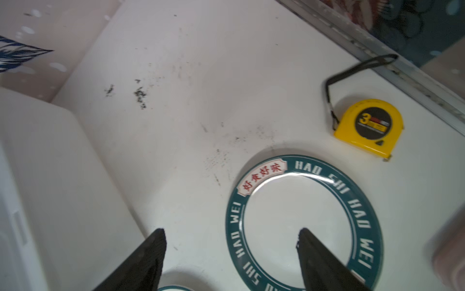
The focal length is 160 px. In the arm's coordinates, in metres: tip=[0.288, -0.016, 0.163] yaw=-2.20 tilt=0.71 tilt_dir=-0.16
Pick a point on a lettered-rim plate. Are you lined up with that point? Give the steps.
Lettered-rim plate: at (293, 165)
Going straight down, the gripper lands at: (268, 196)
Error right in the picture ≈ 0.036 m
Error up in the picture ≈ 0.040 m
Picture right, in the arm's axes = (cos(yaw), sin(yaw)) = (cos(-2.20), sin(-2.20)) = (-0.589, -0.808)
Picture up, in the arm's axes = (-sin(yaw), cos(yaw)) = (0.808, -0.589)
Move = error right × picture right + error up × picture up = 0.036 × (-0.589, -0.808) + 0.040 × (0.808, -0.589) = (0.011, -0.053) m
Target = tip + move = (0.288, -0.016) + (0.011, -0.053) = (0.299, -0.069) m
Length of the move = √(0.011² + (-0.053)²) = 0.054 m
Lined up (within 0.02 m)? 0.054 ≥ 0.02, so no
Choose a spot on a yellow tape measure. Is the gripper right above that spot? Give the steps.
Yellow tape measure: at (370, 127)
Going straight down, the gripper lands at: (268, 196)
Error right in the picture ≈ 0.121 m
Error up in the picture ≈ 0.077 m
Picture right, in the arm's axes = (cos(yaw), sin(yaw)) = (cos(-2.20), sin(-2.20)) = (-0.589, -0.808)
Picture up, in the arm's axes = (-sin(yaw), cos(yaw)) = (0.808, -0.589)
Move = error right × picture right + error up × picture up = 0.121 × (-0.589, -0.808) + 0.077 × (0.808, -0.589) = (-0.009, -0.143) m
Target = tip + move = (0.288, -0.016) + (-0.009, -0.143) = (0.279, -0.159) m
Length of the move = √((-0.009)² + (-0.143)²) = 0.143 m
Lined up (within 0.02 m)? 0.143 ≥ 0.02, so no
